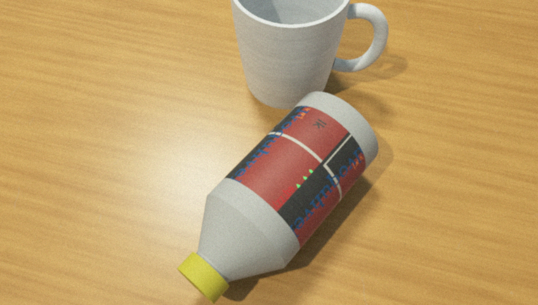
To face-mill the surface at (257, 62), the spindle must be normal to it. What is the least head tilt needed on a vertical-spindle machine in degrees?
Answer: 87
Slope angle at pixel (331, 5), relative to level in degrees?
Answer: 87
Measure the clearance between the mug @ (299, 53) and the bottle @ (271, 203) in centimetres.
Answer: 1.5
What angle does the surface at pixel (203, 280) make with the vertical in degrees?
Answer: 71
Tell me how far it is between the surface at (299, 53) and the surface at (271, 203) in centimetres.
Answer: 10.4
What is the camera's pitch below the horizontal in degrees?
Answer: 61
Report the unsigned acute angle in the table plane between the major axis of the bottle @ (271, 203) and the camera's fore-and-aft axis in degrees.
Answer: 41
